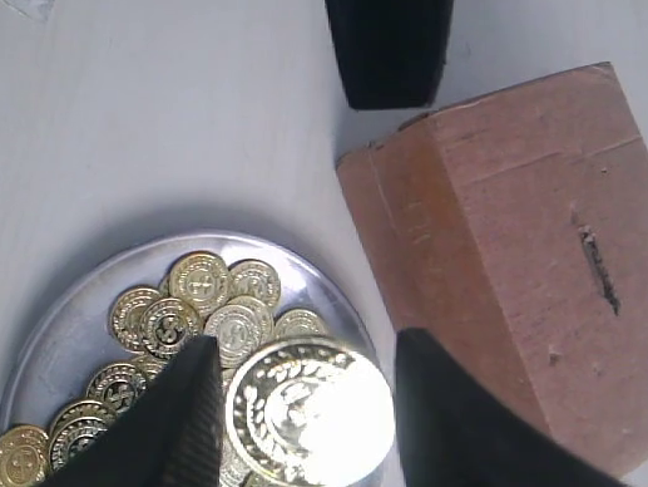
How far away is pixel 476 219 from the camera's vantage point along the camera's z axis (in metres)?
0.298

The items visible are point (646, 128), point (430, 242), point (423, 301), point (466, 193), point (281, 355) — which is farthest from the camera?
point (646, 128)

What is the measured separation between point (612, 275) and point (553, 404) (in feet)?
0.246

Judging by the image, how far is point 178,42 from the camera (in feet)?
1.185

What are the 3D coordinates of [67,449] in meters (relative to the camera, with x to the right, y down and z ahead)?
(-0.123, 0.099, 0.300)

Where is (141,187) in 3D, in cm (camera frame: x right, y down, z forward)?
(-10.2, -3.1, 34.0)

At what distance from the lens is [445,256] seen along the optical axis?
0.316m

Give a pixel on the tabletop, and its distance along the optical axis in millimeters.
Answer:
[149,94], 350 millimeters

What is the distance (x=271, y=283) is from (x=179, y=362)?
0.251 m

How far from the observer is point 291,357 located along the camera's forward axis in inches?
4.79

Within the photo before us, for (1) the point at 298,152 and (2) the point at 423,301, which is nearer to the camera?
(2) the point at 423,301

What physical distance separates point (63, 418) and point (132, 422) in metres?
0.248

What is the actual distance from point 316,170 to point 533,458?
1.038ft

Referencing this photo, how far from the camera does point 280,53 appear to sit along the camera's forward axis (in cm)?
38.7

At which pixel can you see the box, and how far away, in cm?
(461, 232), 30.0 cm

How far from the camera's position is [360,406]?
12.6cm

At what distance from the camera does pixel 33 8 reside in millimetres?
331

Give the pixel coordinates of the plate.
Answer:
(54, 325)

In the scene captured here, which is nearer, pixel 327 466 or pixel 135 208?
pixel 327 466

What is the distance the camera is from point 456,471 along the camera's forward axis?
0.275 feet
